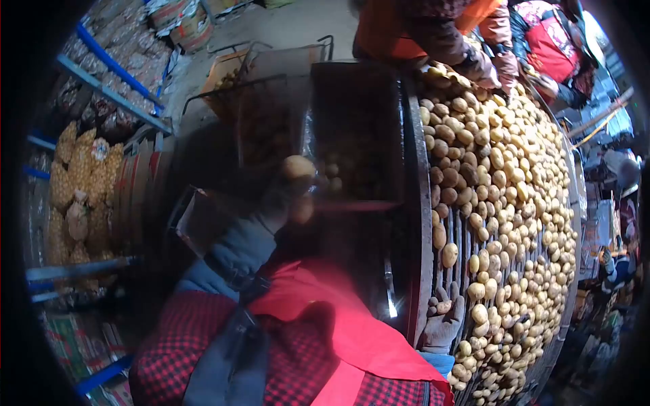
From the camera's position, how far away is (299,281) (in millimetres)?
419

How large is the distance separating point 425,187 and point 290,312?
1.217 feet

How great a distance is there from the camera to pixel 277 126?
2.313ft

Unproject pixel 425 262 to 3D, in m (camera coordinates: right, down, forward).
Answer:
(0.192, 0.116, 0.412)

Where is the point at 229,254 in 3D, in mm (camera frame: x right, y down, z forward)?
(-173, 74, 299)

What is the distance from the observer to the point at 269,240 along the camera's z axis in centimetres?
36.3

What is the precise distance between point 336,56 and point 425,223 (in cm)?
177.4

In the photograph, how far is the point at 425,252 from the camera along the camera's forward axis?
1.355ft

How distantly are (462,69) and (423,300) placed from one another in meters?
0.599

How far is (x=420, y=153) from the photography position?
0.447 meters

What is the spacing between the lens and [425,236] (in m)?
0.419

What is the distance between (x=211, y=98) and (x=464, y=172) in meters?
0.926

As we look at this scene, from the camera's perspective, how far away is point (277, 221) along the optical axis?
0.361 m

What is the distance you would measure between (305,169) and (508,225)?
0.575m

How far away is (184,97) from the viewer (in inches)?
47.73

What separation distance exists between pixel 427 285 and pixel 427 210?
0.167 metres

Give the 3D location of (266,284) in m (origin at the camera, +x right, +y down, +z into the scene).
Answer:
(-0.131, 0.140, 0.357)

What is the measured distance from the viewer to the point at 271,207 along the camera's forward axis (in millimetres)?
351
